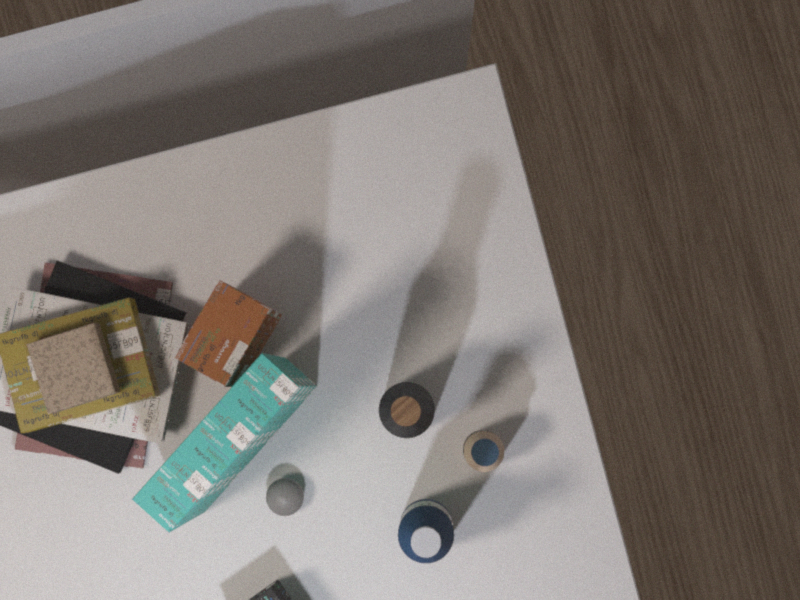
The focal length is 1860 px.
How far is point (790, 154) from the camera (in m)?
2.96
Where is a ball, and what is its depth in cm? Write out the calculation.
Location: (284, 497)
Endpoints: (266, 497), (303, 497)
Apparent span = 303 - 266 = 37 px
Real span ≈ 4.1 cm
Distance = focal length × real span / apparent span = 1860 × 4.1 / 37 = 206.1 cm
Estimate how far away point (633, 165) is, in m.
2.97
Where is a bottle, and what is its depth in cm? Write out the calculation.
Location: (483, 450)
Endpoints: (463, 451), (504, 451)
Apparent span = 504 - 463 = 41 px
Real span ≈ 4.5 cm
Distance = focal length × real span / apparent span = 1860 × 4.5 / 41 = 204.1 cm
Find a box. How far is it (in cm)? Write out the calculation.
Location: (73, 368)
Endpoints: (37, 379), (109, 357)
Apparent span = √((109 - 37)² + (379 - 357)²) = 75 px
Real span ≈ 8.0 cm
Distance = focal length × real span / apparent span = 1860 × 8.0 / 75 = 198.4 cm
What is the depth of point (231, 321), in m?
1.95
